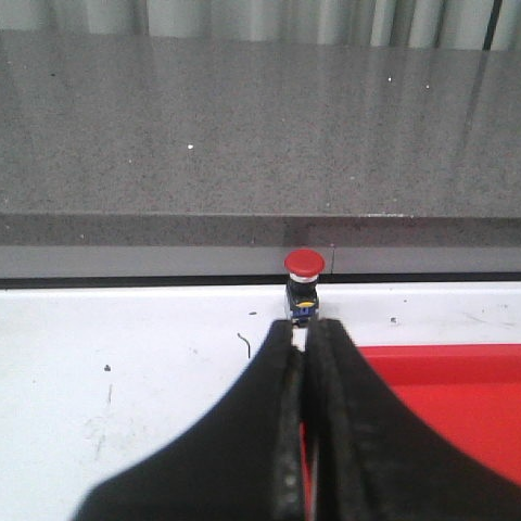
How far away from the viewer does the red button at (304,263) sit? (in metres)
0.509 m

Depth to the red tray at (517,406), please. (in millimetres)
472 mm

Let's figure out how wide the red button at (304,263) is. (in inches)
1.5 in

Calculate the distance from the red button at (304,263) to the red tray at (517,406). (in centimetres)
22.8 cm

